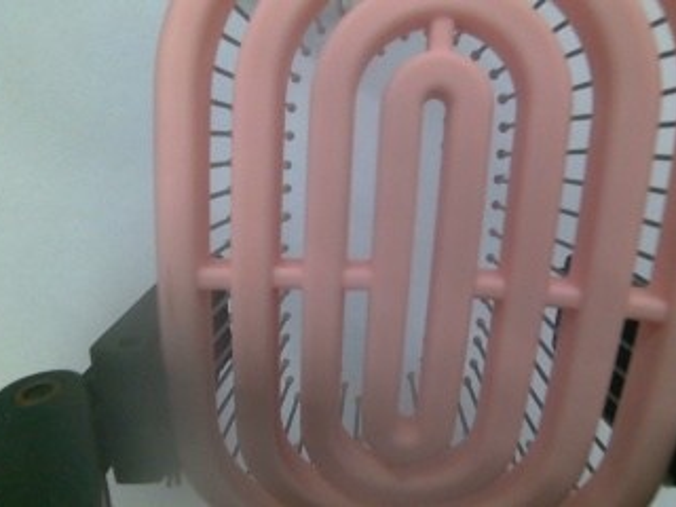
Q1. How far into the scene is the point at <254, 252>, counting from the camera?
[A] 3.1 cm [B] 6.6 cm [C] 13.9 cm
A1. B

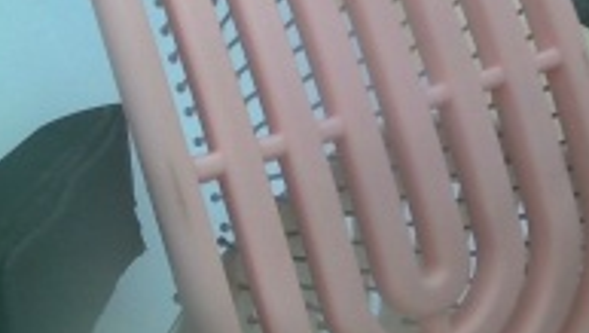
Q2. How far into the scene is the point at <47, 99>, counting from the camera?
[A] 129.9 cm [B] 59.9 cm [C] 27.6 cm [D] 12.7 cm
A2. C

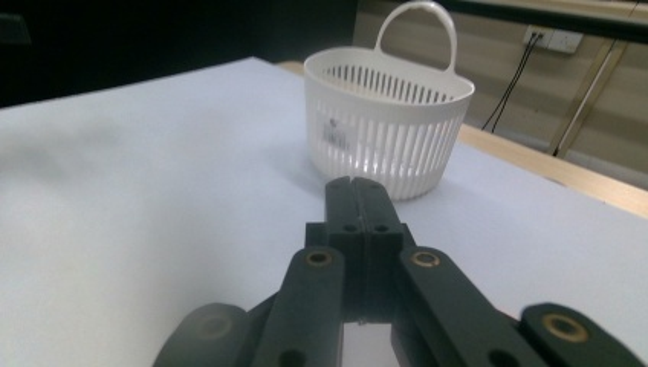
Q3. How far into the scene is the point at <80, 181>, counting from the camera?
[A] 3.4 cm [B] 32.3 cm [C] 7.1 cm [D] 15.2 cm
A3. B

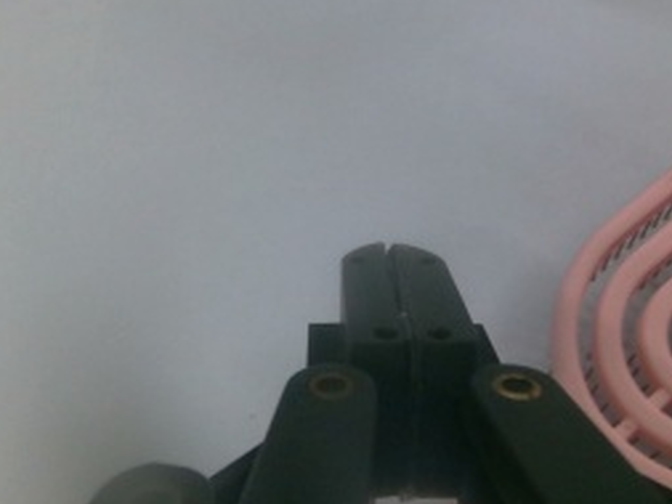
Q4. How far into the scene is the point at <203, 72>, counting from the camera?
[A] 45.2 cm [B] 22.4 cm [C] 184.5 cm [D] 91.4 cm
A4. B

